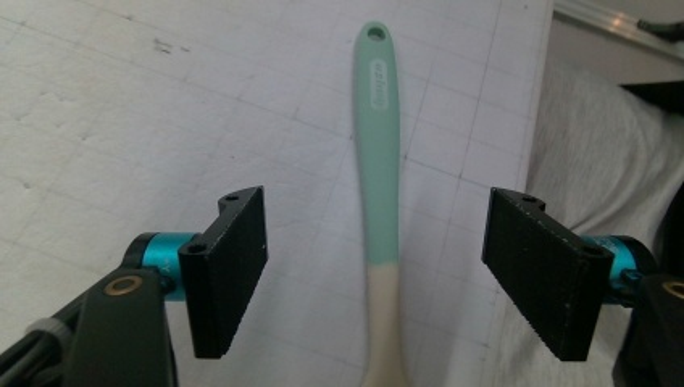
### farther from camera: the surface at <242, 16> or the surface at <575, 133>?
[A] the surface at <242, 16> [B] the surface at <575, 133>
B

### Which of the handle located at <376, 145> and the surface at <628, 263> is the camera farther from?
[A] the surface at <628, 263> [B] the handle located at <376, 145>
B

### The surface at <410, 347> vs the surface at <389, 113>, which is nearer the lens?
[A] the surface at <389, 113> [B] the surface at <410, 347>
B

### If you measured straight from the surface at <242, 16> to the handle located at <376, 145> with a ruler, what would you get?
[A] 156 millimeters [B] 86 millimeters [C] 47 millimeters [D] 285 millimeters
B

